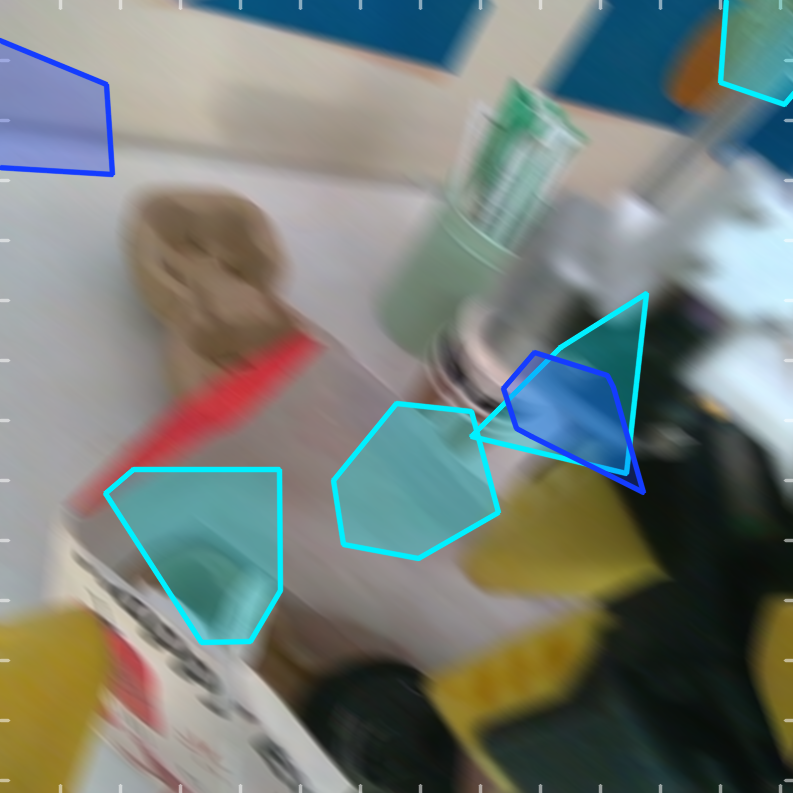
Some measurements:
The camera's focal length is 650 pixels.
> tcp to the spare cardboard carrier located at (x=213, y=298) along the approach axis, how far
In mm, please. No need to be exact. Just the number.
370
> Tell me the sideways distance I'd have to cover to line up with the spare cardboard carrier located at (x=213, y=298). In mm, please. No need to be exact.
left by 150
